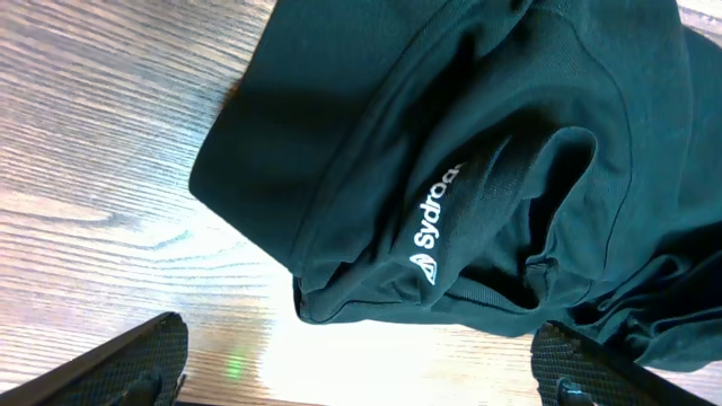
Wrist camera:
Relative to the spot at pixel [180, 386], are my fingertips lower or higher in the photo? higher
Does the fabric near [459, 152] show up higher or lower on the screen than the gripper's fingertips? higher
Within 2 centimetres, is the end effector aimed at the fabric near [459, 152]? no
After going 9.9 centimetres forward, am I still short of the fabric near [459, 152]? no
